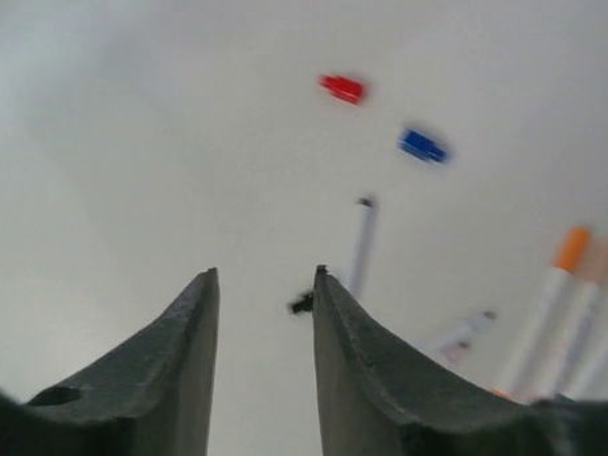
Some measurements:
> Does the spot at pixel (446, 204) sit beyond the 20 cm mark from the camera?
Yes
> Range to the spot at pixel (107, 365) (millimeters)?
89 mm
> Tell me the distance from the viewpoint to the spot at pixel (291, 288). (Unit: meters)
0.400 m
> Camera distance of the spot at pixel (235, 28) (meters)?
0.472 m
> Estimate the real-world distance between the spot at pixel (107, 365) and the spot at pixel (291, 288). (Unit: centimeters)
31.2 cm
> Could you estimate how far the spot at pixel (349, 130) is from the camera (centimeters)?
42.6 cm
